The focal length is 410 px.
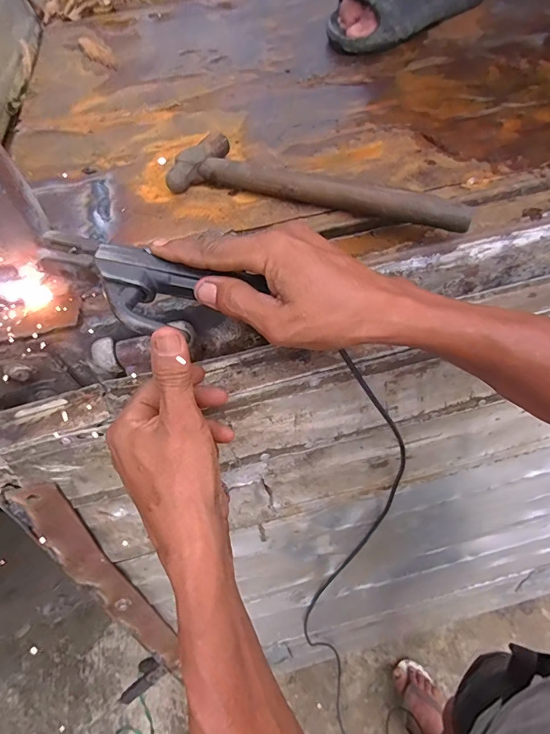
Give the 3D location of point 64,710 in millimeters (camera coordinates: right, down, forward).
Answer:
(-596, 969, 1163)

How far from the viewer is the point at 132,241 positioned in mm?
382

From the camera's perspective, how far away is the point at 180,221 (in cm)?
39.4

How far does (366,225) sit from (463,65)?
13.98 inches

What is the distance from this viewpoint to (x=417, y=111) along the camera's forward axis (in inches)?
18.73

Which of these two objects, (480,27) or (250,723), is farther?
(480,27)

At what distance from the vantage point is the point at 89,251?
0.939 ft

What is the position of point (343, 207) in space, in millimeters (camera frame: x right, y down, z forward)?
(61, -144, 371)

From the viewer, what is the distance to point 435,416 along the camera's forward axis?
40.9cm

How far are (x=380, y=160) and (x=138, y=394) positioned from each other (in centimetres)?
33.5

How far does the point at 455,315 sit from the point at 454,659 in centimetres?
133.2

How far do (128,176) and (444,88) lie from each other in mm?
398

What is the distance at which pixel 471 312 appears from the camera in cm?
27.7

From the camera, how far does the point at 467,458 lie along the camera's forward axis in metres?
0.472

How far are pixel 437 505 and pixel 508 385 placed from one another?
0.957 ft

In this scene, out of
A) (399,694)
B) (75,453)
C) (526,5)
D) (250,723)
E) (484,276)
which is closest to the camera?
(250,723)

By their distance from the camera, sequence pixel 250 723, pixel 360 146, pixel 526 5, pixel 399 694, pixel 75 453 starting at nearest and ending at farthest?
pixel 250 723 < pixel 75 453 < pixel 360 146 < pixel 526 5 < pixel 399 694

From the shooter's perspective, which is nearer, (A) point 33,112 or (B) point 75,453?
(B) point 75,453

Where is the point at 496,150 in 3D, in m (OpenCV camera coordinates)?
(0.223, -0.218, 0.415)

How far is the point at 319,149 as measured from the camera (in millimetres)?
446

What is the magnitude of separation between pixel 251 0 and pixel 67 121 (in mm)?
482

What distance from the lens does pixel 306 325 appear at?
26.0 cm

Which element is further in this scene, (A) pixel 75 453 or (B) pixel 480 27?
(B) pixel 480 27
